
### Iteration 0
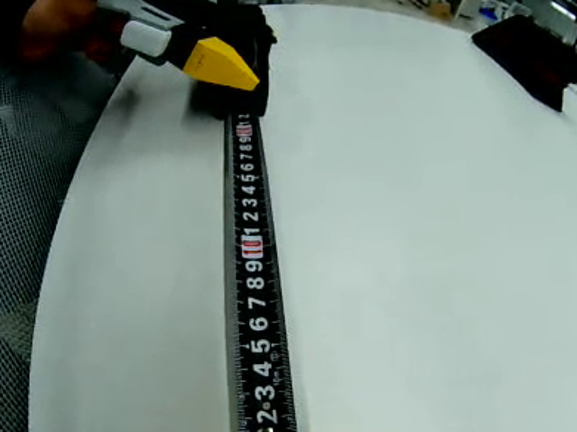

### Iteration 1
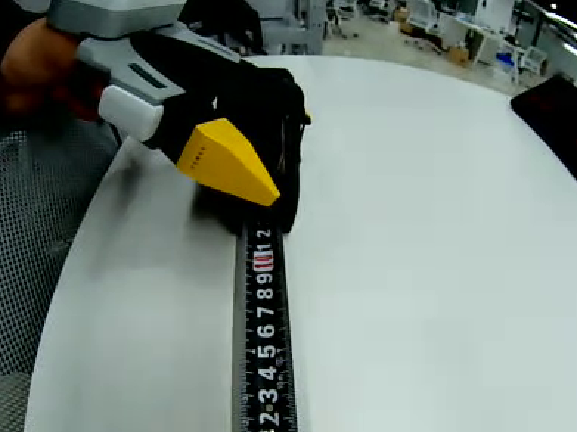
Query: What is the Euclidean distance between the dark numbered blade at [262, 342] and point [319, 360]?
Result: around 40mm
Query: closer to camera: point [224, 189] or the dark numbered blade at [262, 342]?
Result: the dark numbered blade at [262, 342]
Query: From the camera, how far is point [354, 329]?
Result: around 150mm
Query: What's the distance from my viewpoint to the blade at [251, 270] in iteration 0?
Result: around 140mm
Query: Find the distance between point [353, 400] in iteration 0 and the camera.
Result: around 120mm
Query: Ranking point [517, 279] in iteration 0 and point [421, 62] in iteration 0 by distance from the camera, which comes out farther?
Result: point [421, 62] in iteration 0
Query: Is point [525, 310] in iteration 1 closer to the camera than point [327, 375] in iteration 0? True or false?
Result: false
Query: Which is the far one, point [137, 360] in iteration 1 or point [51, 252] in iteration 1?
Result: point [51, 252] in iteration 1
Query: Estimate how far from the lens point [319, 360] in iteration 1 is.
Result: around 137mm
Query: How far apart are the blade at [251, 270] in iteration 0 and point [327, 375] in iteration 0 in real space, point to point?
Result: around 59mm
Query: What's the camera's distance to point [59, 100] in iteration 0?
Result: around 239mm
